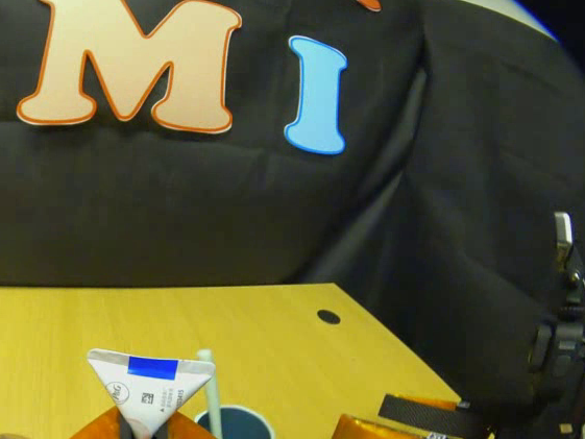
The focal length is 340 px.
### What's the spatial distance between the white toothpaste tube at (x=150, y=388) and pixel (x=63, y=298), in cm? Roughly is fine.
Straight line: 46 cm.

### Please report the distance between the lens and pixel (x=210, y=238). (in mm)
About 596 mm from the camera.

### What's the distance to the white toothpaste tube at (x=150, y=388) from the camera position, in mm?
It's roughly 103 mm from the lens.

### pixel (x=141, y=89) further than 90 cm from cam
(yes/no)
No.

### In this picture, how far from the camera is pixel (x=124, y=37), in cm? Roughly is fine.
Estimated at 39 cm.

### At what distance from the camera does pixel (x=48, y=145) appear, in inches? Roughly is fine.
Roughly 15 in.

